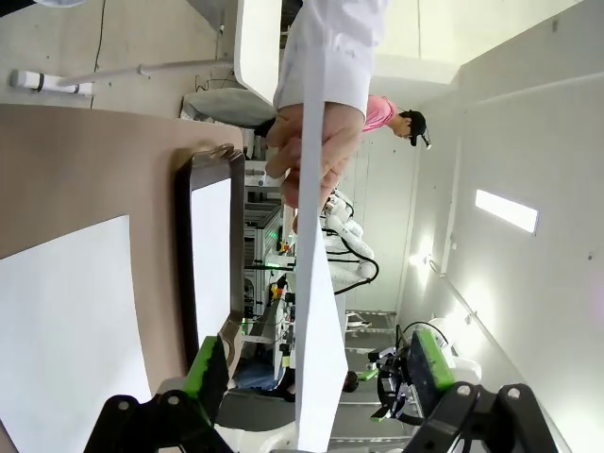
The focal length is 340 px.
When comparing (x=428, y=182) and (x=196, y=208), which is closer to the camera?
(x=196, y=208)

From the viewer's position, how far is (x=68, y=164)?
218mm

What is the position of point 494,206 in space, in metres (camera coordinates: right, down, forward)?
(1.665, -0.208, 2.587)

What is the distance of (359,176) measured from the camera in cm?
500.7

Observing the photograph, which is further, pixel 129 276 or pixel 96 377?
pixel 129 276

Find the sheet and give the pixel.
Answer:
(316,283)

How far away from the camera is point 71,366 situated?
221 mm

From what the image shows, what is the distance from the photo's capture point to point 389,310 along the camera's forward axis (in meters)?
5.432

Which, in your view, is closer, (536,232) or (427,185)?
(536,232)

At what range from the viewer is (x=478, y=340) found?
275.9 cm

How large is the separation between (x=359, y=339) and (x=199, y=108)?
13.519 feet

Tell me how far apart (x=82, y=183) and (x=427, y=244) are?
182.56 inches

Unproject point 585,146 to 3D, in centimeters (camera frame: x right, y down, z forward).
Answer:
(161.0, -47.3, 139.5)

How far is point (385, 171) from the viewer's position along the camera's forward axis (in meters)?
4.959

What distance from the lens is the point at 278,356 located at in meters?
2.331

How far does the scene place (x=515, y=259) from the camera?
2.258m

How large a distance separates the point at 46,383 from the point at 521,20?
4638 mm

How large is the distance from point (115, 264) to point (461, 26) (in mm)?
4774
